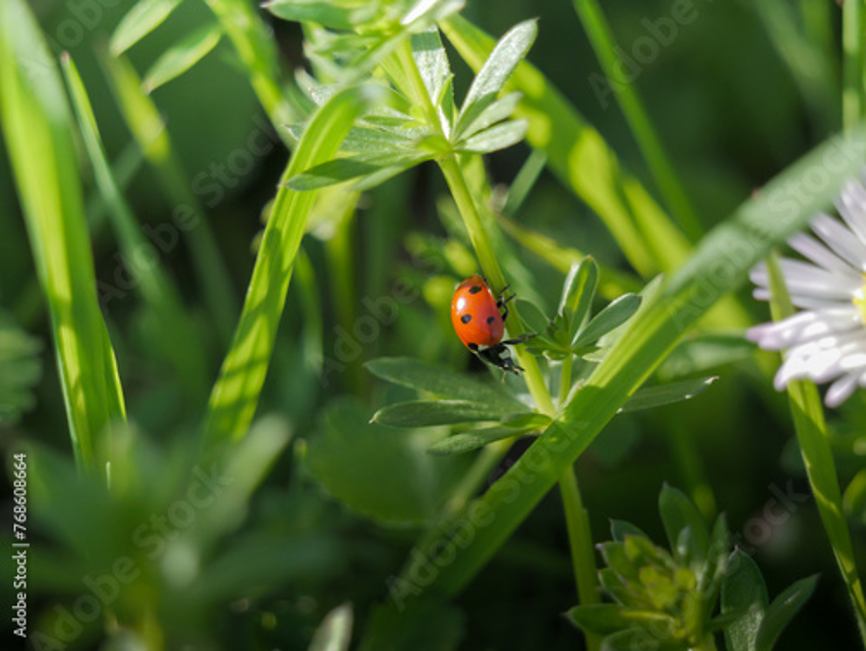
For this image, determine the depth of the grass blade at [274, 276]. A rough figure will do.
Answer: 12 cm
Where along the depth axis is the green stem at [494, 277], counting from the camera? A rough figure will do.
Answer: 12 cm
What depth does the camera see the spot at [361, 347] at? A rough figure will do.
Answer: 17 cm
Could you tell me how far apart the green stem at [494, 277] and the grass blade at [274, 276] really are? A rough figure will do.
Answer: 2 cm
Which is the more faraway one, the spot at [839, 364] or the spot at [309, 461]?
Answer: The spot at [309, 461]
How far away does the red ladybug shell at [477, 314] sit from the point where this was shot? A rough figure will do.
Answer: 12 cm
